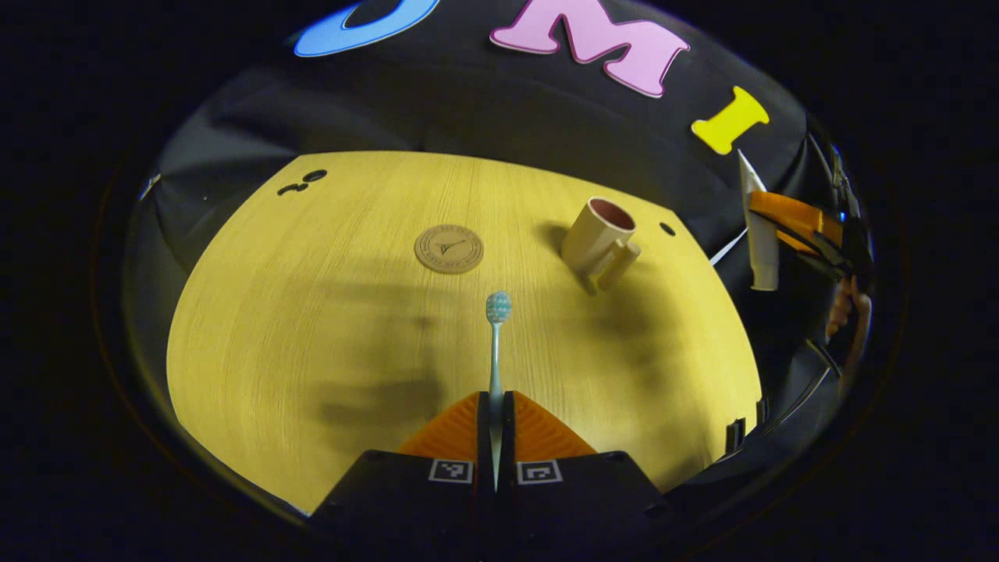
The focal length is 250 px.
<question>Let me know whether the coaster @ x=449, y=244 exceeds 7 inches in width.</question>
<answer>No.</answer>
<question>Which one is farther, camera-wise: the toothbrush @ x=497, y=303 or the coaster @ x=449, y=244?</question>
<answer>coaster</answer>
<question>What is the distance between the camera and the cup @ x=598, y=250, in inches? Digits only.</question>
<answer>12.1</answer>
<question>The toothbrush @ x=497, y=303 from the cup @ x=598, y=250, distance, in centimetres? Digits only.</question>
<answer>20.4</answer>
